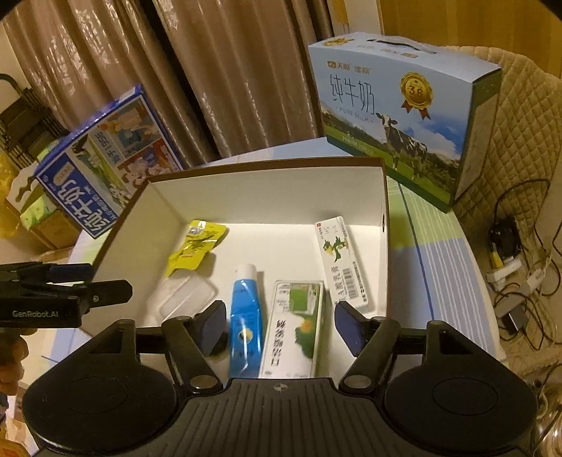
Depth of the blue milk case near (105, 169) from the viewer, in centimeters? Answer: Depth: 42.2 centimeters.
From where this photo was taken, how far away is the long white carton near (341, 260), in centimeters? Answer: The depth is 29.9 centimeters.
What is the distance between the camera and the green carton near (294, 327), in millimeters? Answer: Around 263 millimeters.
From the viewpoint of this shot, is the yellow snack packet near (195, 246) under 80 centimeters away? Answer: Yes.
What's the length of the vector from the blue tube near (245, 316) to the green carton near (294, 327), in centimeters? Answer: approx 6.9 centimeters
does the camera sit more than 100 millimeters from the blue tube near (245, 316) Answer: Yes.
